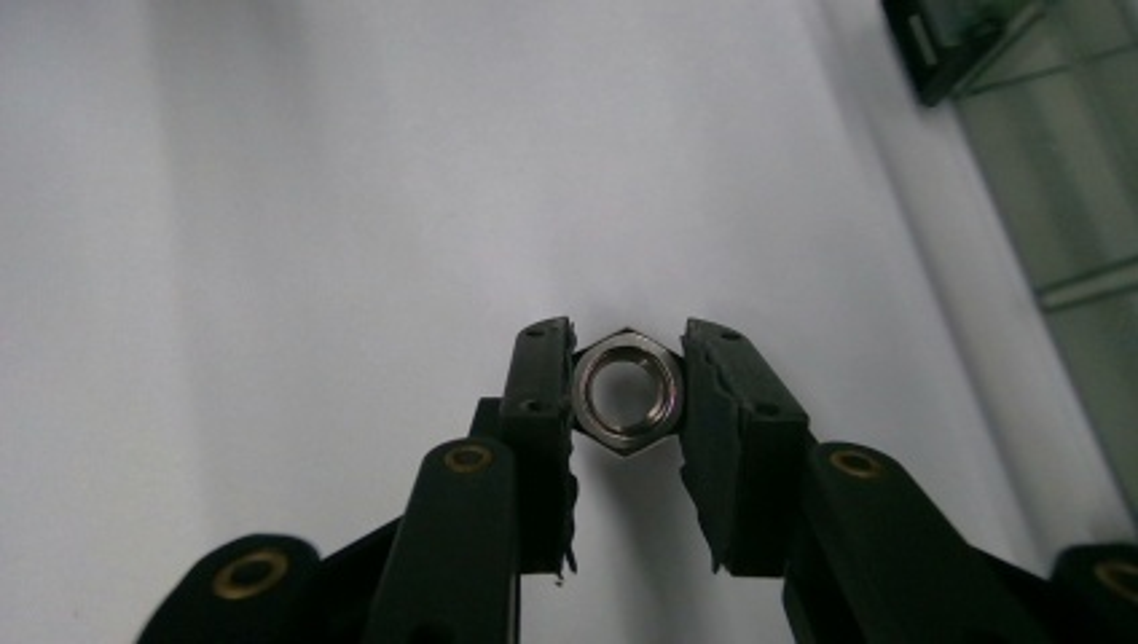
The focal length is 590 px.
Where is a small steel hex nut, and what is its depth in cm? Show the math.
Location: (626, 347)
Edges: (602, 341), (653, 444)
Apparent size = √((653 - 602)² + (444 - 341)²) = 115 px
Real size ≈ 1.8 cm
Depth = focal length × real size / apparent size = 590 × 1.8 / 115 = 9.2 cm
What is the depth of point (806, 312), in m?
0.123
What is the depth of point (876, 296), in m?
0.122
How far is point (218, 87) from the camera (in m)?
0.147
